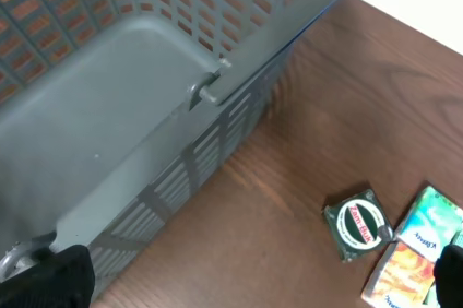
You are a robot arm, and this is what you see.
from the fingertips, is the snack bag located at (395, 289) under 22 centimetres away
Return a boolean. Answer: False
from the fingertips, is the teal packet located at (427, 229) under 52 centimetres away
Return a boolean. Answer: True
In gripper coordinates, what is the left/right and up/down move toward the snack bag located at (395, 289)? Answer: 14.2 centimetres right, then 23.2 centimetres down
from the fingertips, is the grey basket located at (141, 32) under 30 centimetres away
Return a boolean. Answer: False
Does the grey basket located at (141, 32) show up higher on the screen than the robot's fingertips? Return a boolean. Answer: True
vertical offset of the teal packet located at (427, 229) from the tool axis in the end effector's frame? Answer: 19.2 centimetres down
